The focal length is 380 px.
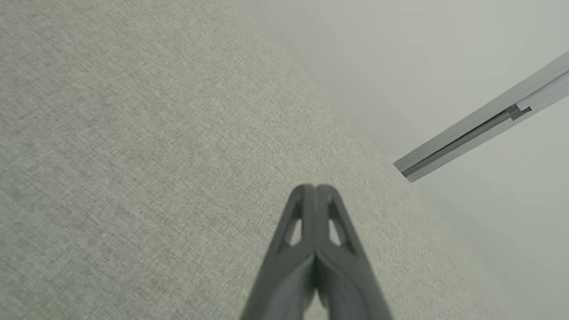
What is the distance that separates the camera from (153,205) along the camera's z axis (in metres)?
0.19

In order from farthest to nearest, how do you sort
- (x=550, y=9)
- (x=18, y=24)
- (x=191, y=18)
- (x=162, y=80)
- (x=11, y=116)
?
(x=550, y=9)
(x=191, y=18)
(x=162, y=80)
(x=18, y=24)
(x=11, y=116)

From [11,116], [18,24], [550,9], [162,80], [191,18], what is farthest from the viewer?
[550,9]

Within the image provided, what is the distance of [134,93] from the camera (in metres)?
0.22

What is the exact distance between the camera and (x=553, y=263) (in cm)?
75.3

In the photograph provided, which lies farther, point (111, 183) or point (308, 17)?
point (308, 17)

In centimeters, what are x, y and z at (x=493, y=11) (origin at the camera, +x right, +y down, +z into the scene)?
(33.1, -23.8, 57.4)

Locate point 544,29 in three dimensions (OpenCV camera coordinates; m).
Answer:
(0.412, -0.209, 0.563)

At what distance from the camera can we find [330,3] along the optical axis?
64.9cm

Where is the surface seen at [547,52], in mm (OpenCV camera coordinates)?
(428, -176, 577)

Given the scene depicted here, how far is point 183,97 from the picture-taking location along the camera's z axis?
24.7cm

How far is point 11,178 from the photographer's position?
159 millimetres

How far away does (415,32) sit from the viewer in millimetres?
627

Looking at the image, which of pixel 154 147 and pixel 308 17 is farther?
pixel 308 17

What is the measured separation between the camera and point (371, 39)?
0.66 meters

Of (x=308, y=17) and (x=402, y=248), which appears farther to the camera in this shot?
(x=308, y=17)

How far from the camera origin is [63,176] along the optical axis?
0.564 feet

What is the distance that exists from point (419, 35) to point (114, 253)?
23.76 inches

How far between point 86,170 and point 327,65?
577 millimetres

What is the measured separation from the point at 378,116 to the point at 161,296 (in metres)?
0.61

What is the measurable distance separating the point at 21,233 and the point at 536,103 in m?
0.73

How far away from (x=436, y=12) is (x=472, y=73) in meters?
0.12
